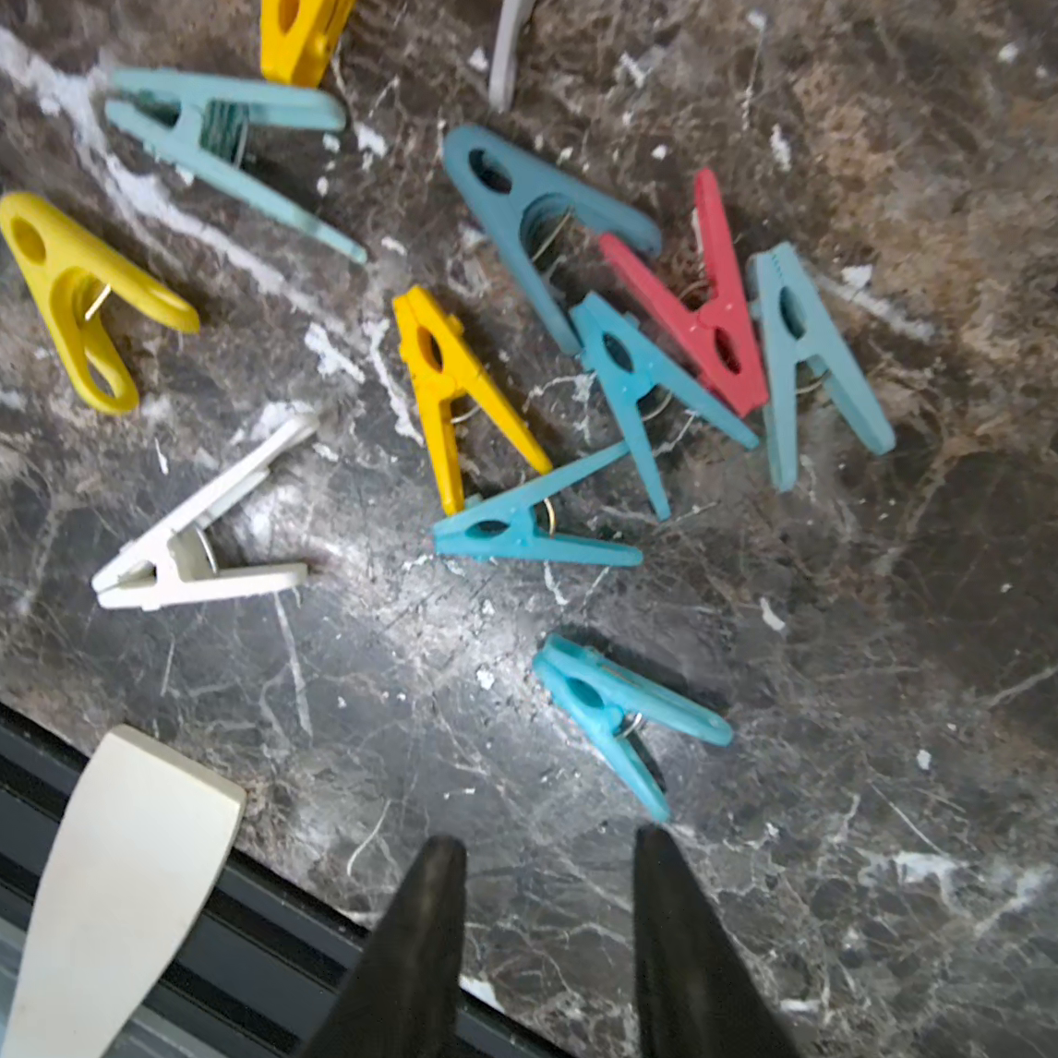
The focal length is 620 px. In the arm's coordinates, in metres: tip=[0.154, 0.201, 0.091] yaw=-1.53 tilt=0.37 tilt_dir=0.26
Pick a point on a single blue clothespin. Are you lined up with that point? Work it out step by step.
Single blue clothespin: pixel (625, 716)
Spot straight below the gripper: (571, 686)
Error right in the image: about 0.015 m
Error up in the image: about -0.013 m
Image right, in the arm's axes = (cos(yaw), sin(yaw)) = (cos(-1.53), sin(-1.53)) = (0.041, -0.999)
Image up, in the arm's axes = (-sin(yaw), cos(yaw)) = (0.999, 0.041)
Move = error right * image right + error up * image up = 0.015 * (0.041, -0.999) + (-0.013) * (0.999, 0.041) = (-0.012, -0.016) m
New position = tip + move = (0.154, 0.201) + (-0.012, -0.016) = (0.142, 0.185) m
Distance to move = sqrt((-0.012)^2 + (-0.016)^2) = 0.02000 m
Lined up (within 0.02 m)? 0.02000 >= 0.02, so no
